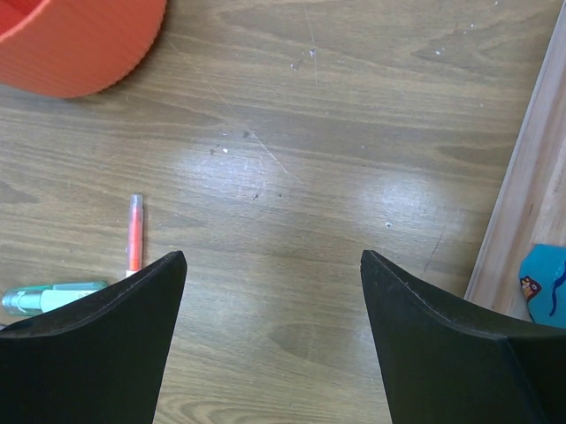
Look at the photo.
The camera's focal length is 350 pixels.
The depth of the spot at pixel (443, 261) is 22 cm.
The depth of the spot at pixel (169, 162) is 25 cm.
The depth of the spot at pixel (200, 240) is 25 cm.
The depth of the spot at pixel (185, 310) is 25 cm.
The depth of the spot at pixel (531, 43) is 21 cm.
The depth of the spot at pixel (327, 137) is 23 cm.
